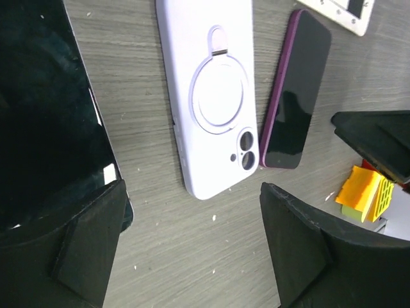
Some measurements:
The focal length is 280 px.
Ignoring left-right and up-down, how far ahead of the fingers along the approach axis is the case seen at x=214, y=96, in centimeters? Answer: 7.7 centimeters
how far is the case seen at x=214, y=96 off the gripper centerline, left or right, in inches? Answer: right 0.6 inches
